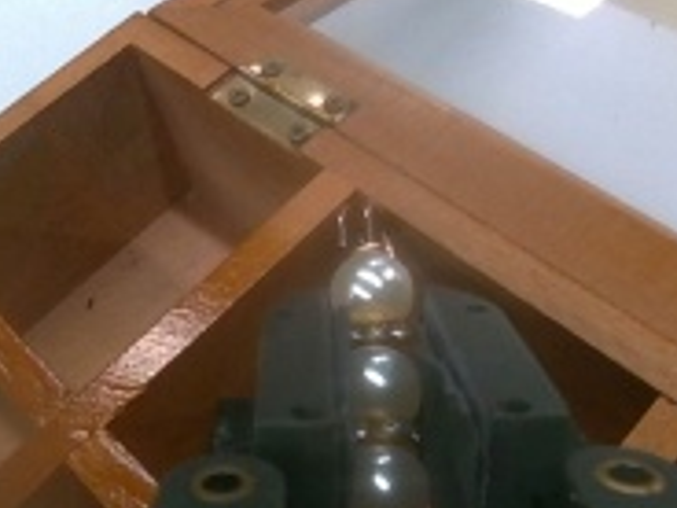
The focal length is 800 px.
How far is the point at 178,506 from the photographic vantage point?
0.066 m

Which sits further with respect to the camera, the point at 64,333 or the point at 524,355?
the point at 64,333

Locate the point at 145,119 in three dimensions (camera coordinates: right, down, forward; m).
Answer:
(-0.043, -0.030, 0.178)

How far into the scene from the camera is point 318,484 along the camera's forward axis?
0.243 ft

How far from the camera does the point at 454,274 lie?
0.418 feet

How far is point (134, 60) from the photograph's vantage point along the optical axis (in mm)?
166

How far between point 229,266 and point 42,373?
0.111 ft

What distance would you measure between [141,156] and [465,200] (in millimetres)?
84

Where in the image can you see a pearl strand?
[373, 421]

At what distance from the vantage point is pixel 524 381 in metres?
0.081

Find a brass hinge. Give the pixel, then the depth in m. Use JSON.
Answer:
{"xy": [288, 90], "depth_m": 0.151}

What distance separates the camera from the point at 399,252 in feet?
0.443

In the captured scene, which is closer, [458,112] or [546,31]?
[458,112]

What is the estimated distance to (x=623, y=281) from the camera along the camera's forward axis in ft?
0.397

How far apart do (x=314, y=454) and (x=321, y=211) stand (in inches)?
2.55

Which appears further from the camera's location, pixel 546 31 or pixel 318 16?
pixel 546 31

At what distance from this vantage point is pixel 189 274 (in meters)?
0.190

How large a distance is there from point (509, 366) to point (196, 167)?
11.7cm

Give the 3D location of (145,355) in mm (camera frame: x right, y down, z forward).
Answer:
(-30, 16, 122)
